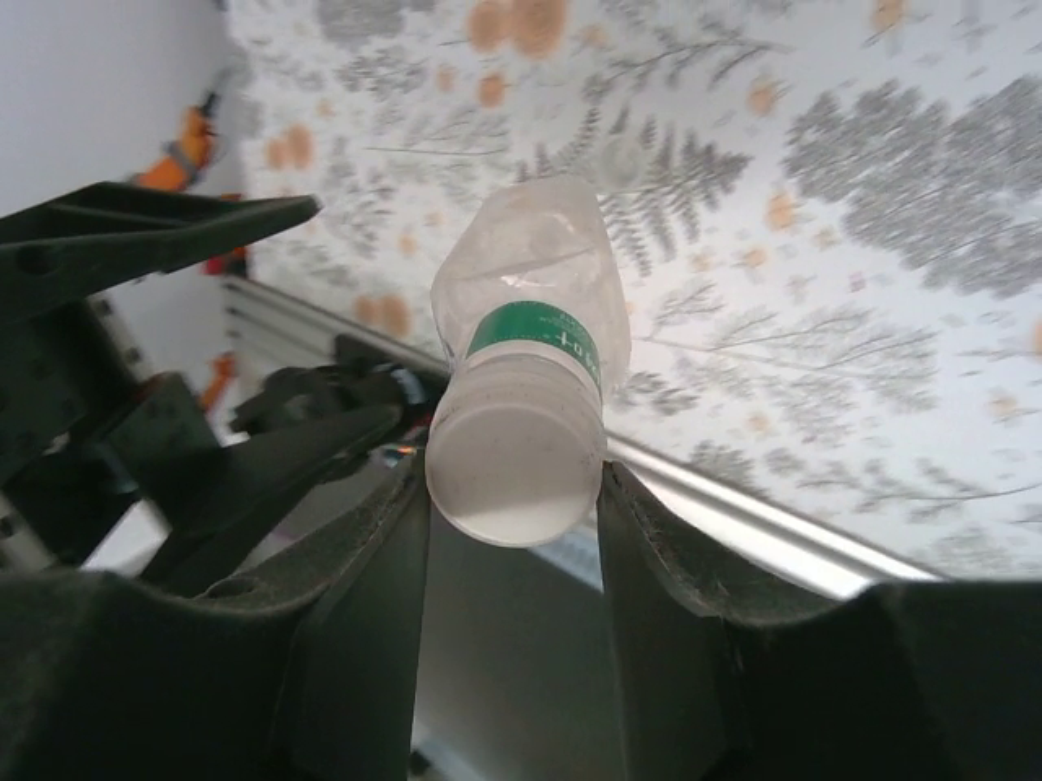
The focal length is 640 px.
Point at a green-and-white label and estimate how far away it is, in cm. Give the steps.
Pixel: (529, 321)
Endpoints: (481, 322), (597, 354)
Apparent span = √((597 - 481)² + (354 - 322)²) = 120 px
Actual span ≈ 3.3 cm
Depth = focal length × actual span / apparent span = 640 × 3.3 / 120 = 17.6 cm
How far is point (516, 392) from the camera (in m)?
0.132
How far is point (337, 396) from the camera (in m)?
0.467
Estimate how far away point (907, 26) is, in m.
0.279
